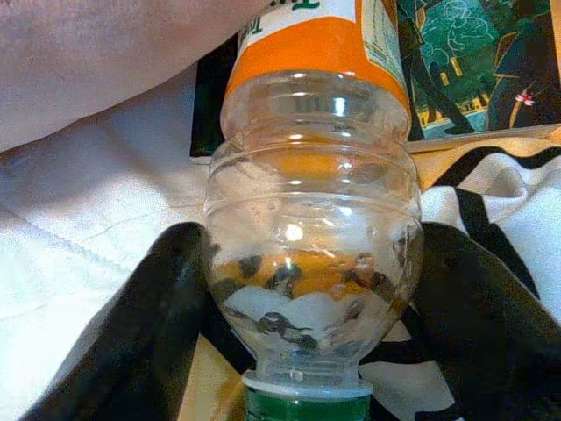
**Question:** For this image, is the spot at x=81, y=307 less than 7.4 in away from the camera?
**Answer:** Yes

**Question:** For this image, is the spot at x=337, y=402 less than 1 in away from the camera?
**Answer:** No

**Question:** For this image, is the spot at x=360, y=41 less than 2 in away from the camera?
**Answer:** No

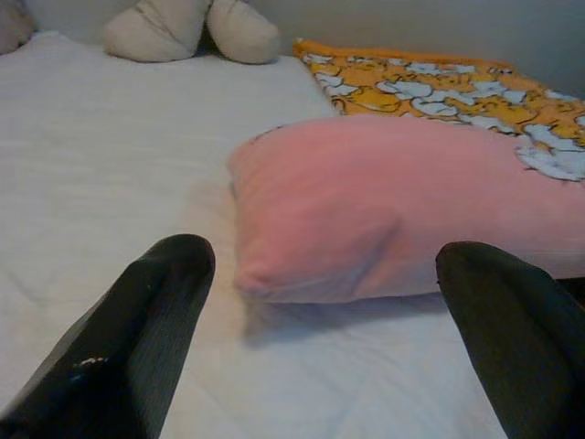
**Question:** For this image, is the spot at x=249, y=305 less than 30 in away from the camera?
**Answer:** Yes

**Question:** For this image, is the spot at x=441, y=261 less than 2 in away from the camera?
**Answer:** No

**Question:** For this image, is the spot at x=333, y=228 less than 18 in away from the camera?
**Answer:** Yes

